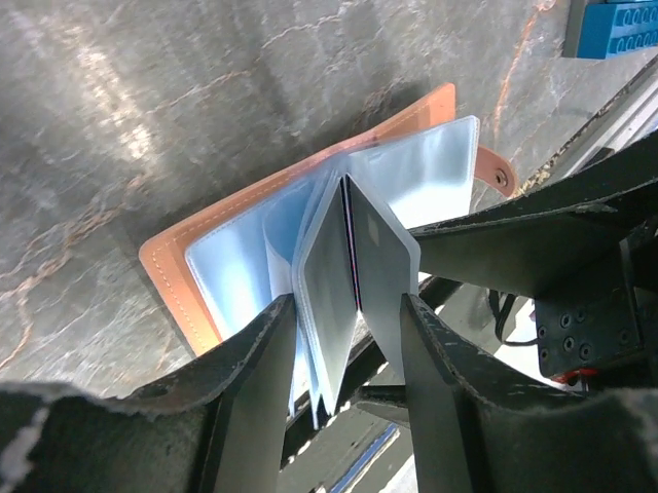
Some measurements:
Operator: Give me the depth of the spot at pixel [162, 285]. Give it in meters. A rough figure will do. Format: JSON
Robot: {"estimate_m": 0.16}
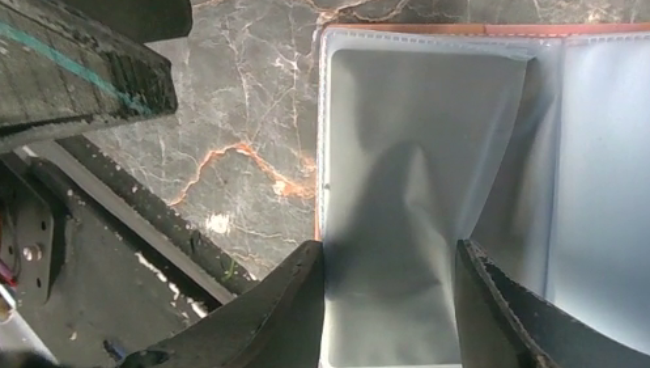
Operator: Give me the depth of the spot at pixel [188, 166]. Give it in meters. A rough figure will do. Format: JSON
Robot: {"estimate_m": 0.26}
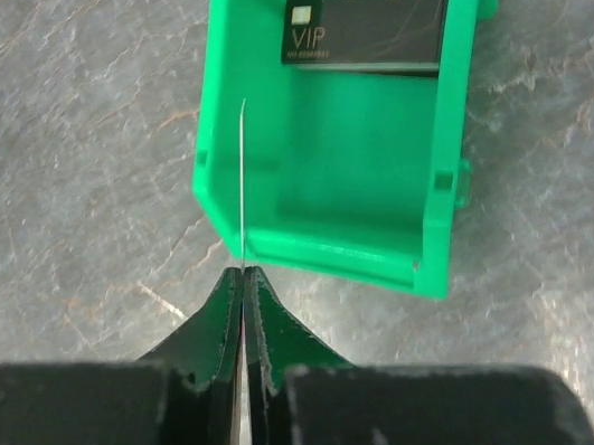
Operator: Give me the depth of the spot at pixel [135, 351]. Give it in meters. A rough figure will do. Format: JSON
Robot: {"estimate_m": 0.36}
